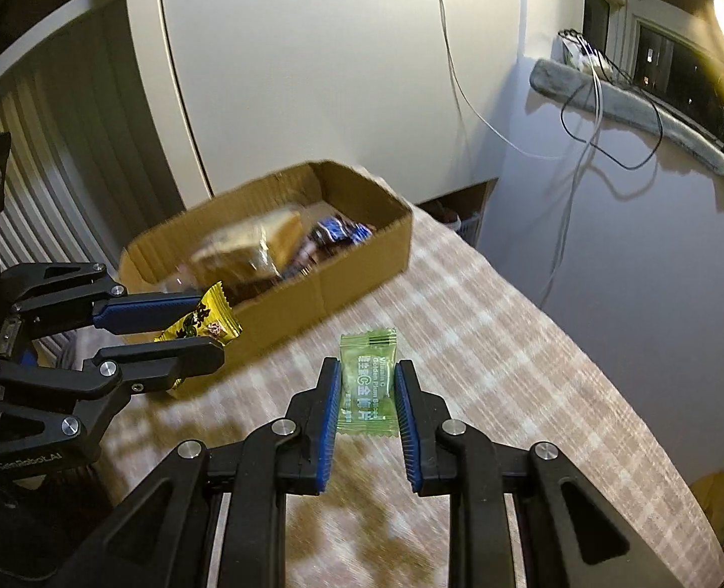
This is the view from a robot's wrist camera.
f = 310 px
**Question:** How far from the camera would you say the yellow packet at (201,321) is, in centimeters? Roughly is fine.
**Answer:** I'd say 12 cm.

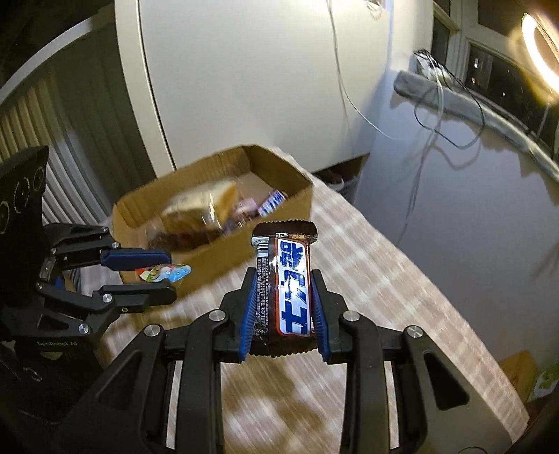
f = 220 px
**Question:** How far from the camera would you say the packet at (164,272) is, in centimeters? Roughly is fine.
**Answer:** I'd say 13 cm.

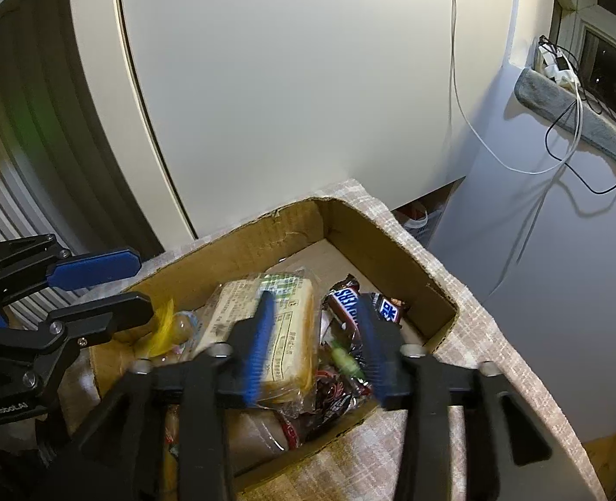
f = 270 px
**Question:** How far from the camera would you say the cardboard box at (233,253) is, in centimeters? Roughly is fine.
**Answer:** I'd say 23 cm.

